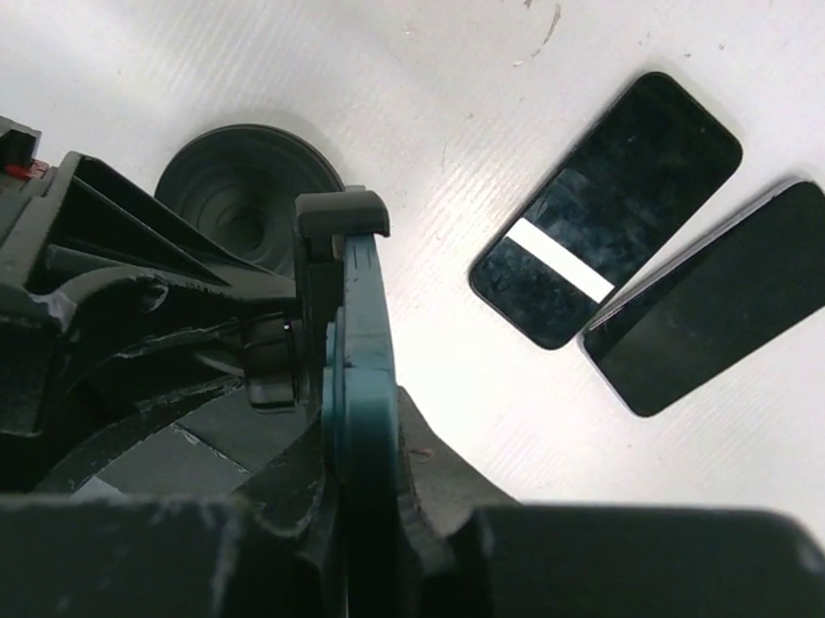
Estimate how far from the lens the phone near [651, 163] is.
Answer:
11.8 inches
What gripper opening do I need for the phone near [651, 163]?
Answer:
2.8 inches
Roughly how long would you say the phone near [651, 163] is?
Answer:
5.7 inches
